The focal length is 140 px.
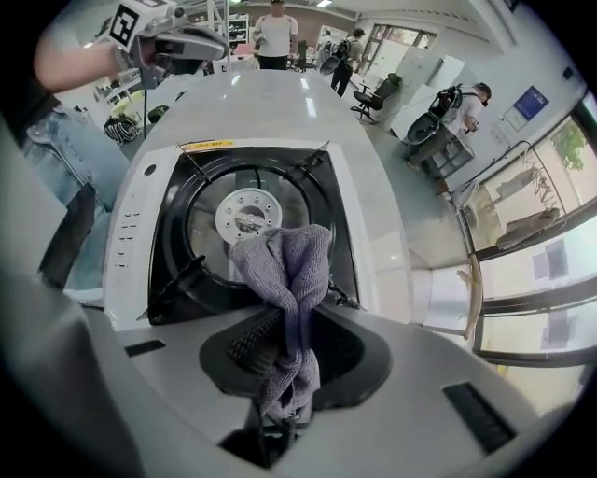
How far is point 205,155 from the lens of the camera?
0.153m

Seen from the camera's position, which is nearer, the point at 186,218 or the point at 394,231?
the point at 186,218

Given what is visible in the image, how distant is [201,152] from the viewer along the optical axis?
6.06 inches

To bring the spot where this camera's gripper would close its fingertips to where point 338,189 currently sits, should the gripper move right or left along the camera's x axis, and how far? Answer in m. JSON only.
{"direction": "right", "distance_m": 0.056}

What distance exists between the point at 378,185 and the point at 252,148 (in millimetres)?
284

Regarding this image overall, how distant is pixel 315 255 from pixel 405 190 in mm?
1885

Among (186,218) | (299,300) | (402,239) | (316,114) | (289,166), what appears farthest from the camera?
(316,114)

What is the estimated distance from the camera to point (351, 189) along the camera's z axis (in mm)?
173

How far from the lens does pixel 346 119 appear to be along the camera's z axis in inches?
15.03

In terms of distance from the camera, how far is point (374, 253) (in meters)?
0.242

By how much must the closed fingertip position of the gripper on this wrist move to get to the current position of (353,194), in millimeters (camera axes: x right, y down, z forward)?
(76, -105, 64)

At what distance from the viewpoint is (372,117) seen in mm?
2256

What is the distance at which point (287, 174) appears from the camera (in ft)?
0.526

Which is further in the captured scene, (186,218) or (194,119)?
(194,119)

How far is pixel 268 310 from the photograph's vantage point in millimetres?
82

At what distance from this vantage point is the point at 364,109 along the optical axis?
85.69 inches

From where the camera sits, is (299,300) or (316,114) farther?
(316,114)

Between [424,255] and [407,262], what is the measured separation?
1.417m

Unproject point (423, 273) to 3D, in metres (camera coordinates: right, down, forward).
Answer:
(0.694, 0.211, 0.622)

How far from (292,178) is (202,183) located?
10.6 cm

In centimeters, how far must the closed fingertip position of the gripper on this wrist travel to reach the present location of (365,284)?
8.1

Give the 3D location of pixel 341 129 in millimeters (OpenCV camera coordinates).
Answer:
(127, -313, 352)

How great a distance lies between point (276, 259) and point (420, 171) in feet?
8.364

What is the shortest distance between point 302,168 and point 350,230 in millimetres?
95

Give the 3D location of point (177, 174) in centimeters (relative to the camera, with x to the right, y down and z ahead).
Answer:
(-15.5, -7.8, 14.0)

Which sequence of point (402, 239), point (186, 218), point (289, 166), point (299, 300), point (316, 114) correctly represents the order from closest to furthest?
point (299, 300) → point (186, 218) → point (289, 166) → point (402, 239) → point (316, 114)

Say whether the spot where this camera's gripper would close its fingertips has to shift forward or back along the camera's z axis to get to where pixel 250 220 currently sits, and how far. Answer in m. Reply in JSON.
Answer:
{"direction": "forward", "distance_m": 0.035}
